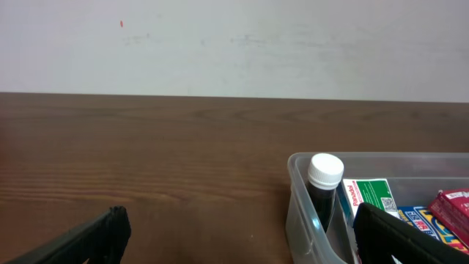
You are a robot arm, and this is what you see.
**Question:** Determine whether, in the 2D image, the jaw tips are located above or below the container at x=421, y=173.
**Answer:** Below

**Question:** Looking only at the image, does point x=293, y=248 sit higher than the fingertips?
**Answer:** No

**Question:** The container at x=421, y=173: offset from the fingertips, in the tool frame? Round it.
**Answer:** Right 22 centimeters, down 9 centimeters, forward 16 centimeters

